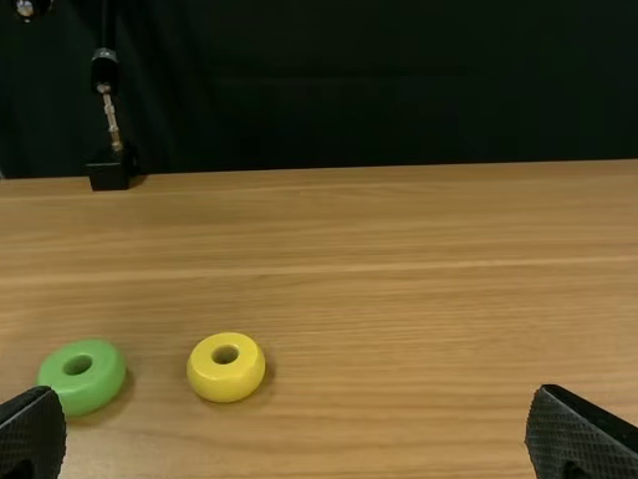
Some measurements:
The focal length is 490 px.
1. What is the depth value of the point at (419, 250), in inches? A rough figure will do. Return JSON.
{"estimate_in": 18}
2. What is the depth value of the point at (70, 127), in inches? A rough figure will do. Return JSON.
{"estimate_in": 27}
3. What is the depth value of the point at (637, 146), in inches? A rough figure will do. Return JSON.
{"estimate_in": 29}
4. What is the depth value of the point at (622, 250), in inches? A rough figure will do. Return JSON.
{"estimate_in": 18}
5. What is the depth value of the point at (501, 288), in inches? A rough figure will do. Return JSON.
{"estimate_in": 16}
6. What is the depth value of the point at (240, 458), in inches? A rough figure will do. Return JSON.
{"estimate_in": 10}
